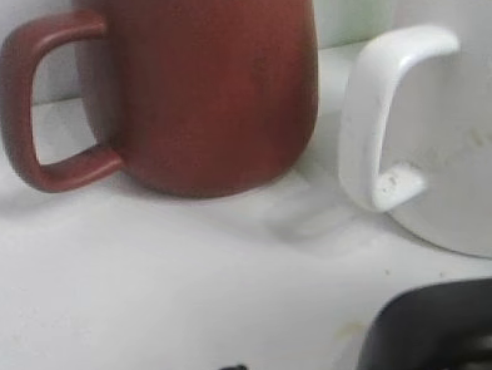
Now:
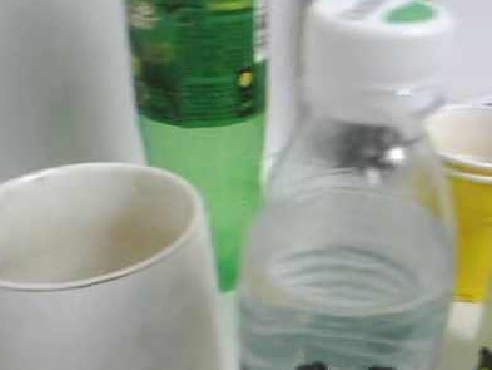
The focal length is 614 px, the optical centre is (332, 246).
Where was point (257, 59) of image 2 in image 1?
out of view
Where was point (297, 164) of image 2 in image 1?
out of view
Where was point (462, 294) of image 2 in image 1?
out of view
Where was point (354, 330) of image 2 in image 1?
out of view
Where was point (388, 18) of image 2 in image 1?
out of view
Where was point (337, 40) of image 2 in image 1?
out of view
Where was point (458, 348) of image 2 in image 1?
out of view
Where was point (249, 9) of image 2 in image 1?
out of view
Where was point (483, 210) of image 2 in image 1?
out of view
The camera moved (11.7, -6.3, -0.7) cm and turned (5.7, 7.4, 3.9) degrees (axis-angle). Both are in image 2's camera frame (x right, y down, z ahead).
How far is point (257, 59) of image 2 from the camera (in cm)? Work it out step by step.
In image 1: out of view, so can't triangulate
Estimated depth ≈ 26.3 cm
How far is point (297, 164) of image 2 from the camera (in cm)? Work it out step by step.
In image 1: out of view, so can't triangulate
Estimated depth ≈ 14.7 cm
